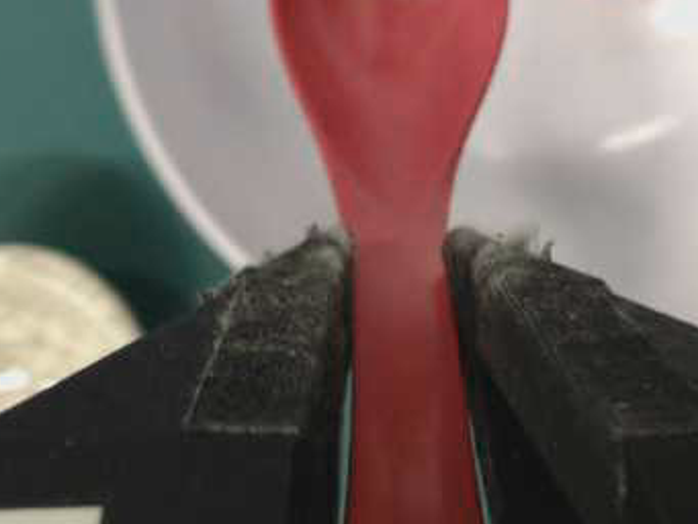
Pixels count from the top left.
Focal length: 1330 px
Give the depth of the point at (84, 119) relative to the camera. Use millimetres.
=> 313 millimeters
How far does the point at (226, 60) lie from the point of view of this shot? Use millimetres.
=> 254 millimeters
Need depth of the point at (565, 107) from the camera. Use millimetres.
=> 290 millimeters
